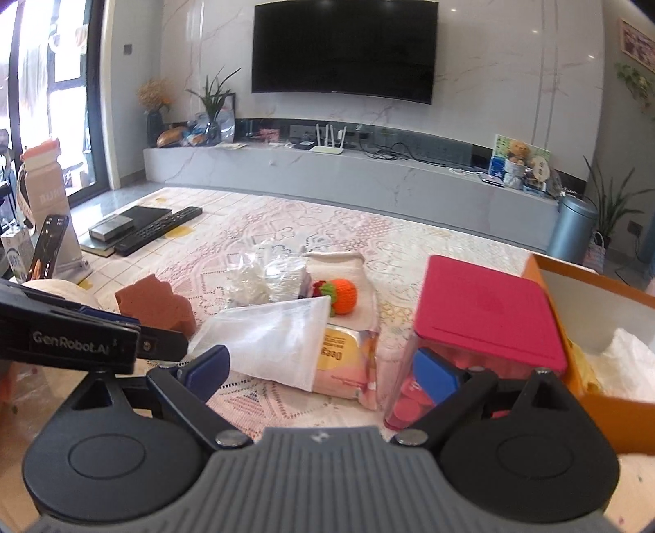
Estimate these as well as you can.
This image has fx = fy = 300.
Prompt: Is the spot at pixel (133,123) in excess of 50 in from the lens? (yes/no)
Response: Yes.

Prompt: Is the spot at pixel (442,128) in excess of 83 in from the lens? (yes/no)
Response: No.

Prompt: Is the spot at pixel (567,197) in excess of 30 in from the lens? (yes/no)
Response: Yes.

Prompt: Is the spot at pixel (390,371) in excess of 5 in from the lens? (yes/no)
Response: Yes.

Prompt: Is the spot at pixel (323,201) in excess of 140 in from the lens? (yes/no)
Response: No.

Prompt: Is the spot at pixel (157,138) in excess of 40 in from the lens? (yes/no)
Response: Yes.

